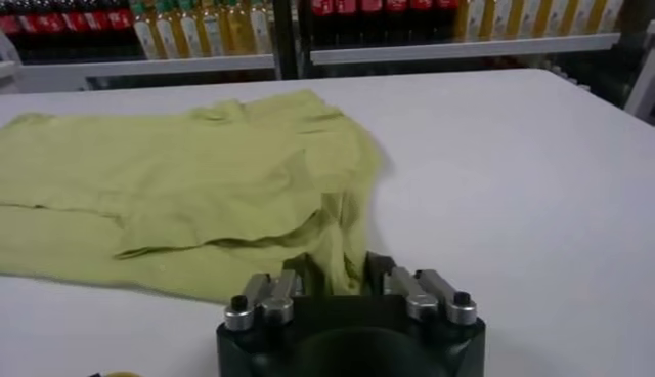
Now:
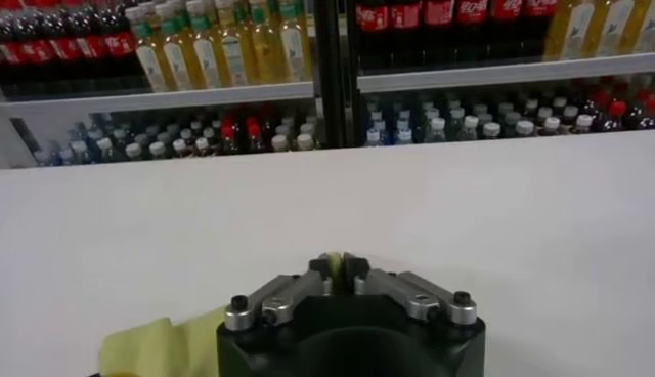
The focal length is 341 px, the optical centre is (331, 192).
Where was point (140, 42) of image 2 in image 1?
[137, 18]
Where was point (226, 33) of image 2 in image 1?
[207, 13]
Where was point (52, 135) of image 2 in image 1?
hidden
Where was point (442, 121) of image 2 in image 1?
hidden
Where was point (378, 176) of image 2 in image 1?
[288, 92]
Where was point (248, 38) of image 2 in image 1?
[224, 18]
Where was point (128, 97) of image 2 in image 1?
[126, 63]
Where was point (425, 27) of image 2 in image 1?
[361, 13]
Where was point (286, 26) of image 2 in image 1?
[254, 9]
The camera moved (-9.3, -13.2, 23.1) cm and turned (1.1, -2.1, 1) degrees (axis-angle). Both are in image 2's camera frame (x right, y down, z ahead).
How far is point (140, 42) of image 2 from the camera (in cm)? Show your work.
Same point in image 1: (137, 18)
Lens distortion: small
With the camera's turn undone = (137, 18) rotated by (-1.1, 2.1, -1) degrees = (152, 33)
Disparity in x = 152 - 140 = 12 px
Pixels from centre = 152 - 331 = -179 px
Depth = (focal length * move right - pixels from centre * move ahead) / disparity = (341 * (-9.3) - (-179) * 23.1) / 12 = (-3171.3 - (-4134.9)) / 12 = 963.6 / 12 = 80.3 cm
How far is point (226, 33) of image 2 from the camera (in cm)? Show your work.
Same point in image 1: (207, 13)
Lens distortion: small
With the camera's turn undone = (207, 13) rotated by (-1.1, 2.1, -1) degrees = (219, 25)
Disparity in y = 25 - 33 = -8 px, too small to triangulate
Depth by eye: about 78.7 cm
